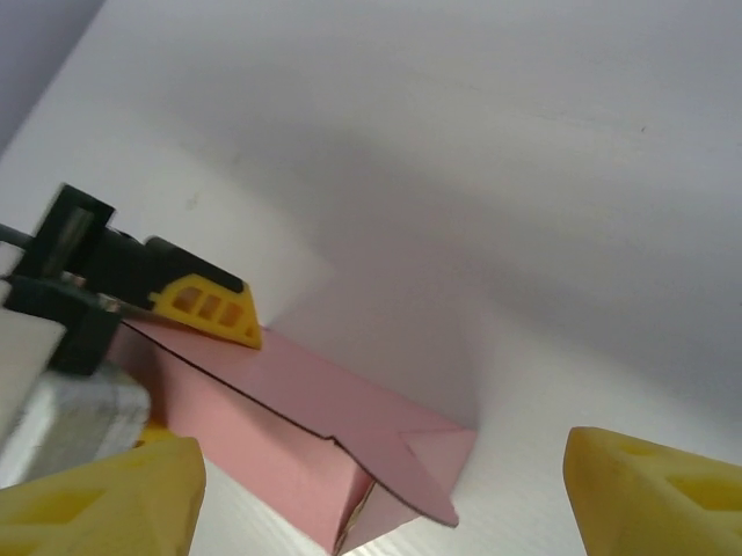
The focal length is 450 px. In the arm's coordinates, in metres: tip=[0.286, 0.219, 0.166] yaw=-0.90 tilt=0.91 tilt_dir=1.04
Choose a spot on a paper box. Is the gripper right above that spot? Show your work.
Paper box: pixel (351, 477)
Spot straight below the gripper: (506, 451)
Error right in the image ≈ -0.025 m
Error up in the image ≈ -0.007 m
Image right, in the arm's axes = (cos(yaw), sin(yaw)) = (cos(-0.90), sin(-0.90)) = (0.622, -0.783)
Image up, in the arm's axes = (-sin(yaw), cos(yaw)) = (0.783, 0.622)
Move = error right × image right + error up × image up = -0.025 × (0.622, -0.783) + (-0.007) × (0.783, 0.622) = (-0.021, 0.015) m
Target = tip + move = (0.286, 0.219) + (-0.021, 0.015) = (0.265, 0.234) m
Length of the move = √((-0.021)² + 0.015²) = 0.026 m
Lined up (within 0.02 m)? 0.026 ≥ 0.02, so no
